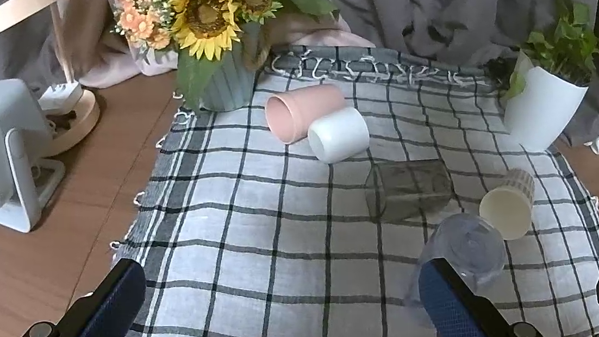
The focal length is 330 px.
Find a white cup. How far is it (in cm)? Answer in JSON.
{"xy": [341, 134], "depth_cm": 42.7}
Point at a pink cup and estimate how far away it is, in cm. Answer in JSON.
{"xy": [290, 112], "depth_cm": 44.3}
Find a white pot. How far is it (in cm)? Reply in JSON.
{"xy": [537, 114], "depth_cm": 42.4}
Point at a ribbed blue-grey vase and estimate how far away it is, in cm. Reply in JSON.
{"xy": [230, 87], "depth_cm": 51.6}
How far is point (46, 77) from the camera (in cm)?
64.4
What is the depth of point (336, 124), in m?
0.429
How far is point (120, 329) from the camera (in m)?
0.083
